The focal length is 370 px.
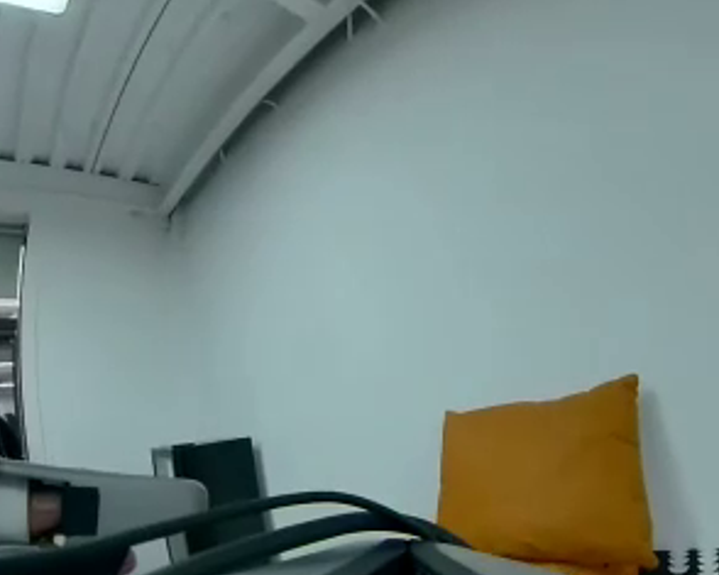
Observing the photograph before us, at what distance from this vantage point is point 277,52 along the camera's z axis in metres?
1.766

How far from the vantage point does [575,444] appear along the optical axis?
615 millimetres

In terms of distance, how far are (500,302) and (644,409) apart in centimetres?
44.6

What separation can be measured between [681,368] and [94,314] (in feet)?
9.336

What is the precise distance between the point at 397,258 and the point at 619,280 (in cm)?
67.6

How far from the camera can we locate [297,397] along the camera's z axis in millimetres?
1511

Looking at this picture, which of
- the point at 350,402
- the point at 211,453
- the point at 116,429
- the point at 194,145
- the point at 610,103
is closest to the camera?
the point at 610,103

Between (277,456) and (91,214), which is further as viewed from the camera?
(91,214)

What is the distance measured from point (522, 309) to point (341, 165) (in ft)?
3.088

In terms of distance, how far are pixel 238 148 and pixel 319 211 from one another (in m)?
1.029

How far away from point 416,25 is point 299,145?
0.719 m

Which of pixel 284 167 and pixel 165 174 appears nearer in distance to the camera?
pixel 284 167

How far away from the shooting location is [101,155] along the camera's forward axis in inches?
91.34

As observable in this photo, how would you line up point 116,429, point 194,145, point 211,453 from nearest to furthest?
1. point 211,453
2. point 116,429
3. point 194,145

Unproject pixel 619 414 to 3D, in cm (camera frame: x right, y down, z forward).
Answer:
(51.5, 23.5, 59.0)

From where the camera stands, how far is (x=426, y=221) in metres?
1.144

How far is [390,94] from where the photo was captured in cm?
135.5

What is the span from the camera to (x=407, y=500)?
3.418 ft

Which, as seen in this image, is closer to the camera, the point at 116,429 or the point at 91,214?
the point at 116,429

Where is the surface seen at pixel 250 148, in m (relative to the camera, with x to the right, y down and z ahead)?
(-0.617, -0.795, 2.105)

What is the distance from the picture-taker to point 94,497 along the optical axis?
119mm

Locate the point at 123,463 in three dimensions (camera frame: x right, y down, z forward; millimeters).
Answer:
(-1414, 948, 1848)

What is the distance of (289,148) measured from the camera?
1792 mm
